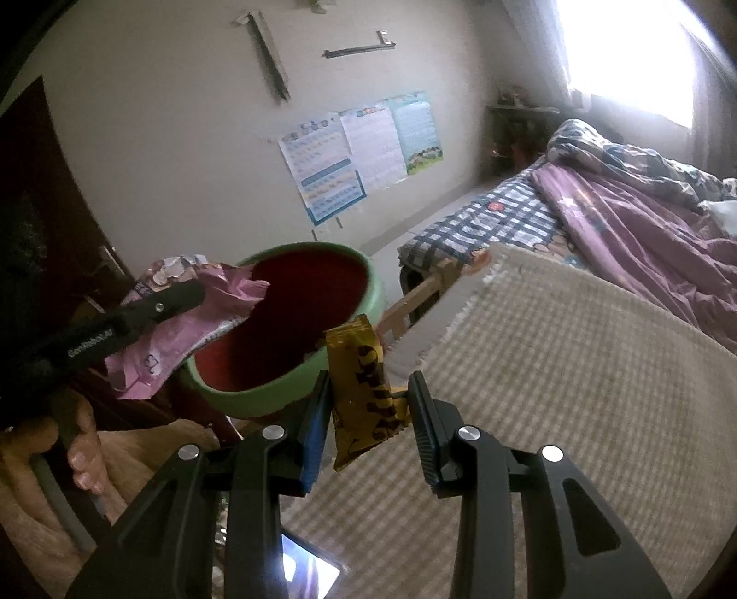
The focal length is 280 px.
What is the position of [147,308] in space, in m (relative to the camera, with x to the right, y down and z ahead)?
(-0.120, -0.001, 0.117)

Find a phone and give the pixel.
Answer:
(309, 572)

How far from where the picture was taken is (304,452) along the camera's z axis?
7.1cm

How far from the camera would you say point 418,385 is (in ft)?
0.34

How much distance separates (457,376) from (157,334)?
0.23 metres

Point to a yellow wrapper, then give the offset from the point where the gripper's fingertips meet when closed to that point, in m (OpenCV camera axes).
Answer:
(364, 392), offset (-0.003, -0.005, -0.022)

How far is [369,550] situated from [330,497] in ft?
0.18

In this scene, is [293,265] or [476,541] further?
[293,265]

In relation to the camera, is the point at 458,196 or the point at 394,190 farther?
the point at 458,196

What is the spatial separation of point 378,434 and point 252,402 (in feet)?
0.47

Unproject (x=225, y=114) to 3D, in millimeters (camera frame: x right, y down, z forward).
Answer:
(-682, -925, 970)

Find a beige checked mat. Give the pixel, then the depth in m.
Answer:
[553, 392], 0.195 m

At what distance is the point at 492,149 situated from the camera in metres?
2.20

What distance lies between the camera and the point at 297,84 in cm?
108.5

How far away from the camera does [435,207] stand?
208.7 cm

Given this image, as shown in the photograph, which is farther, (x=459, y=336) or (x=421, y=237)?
(x=421, y=237)

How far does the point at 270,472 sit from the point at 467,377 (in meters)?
0.20

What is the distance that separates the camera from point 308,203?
1.48 m

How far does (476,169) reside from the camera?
2.19 metres

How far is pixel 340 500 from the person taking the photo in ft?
0.60
